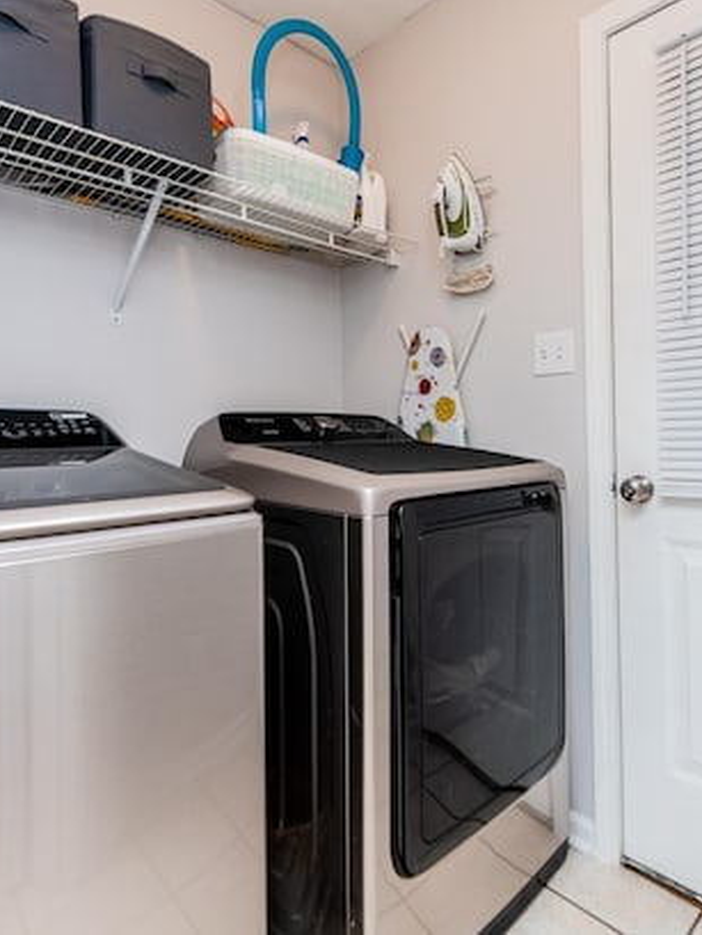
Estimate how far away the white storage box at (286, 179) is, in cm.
160.2
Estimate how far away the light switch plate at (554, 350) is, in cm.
163.5
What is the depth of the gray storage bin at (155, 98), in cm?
132.8
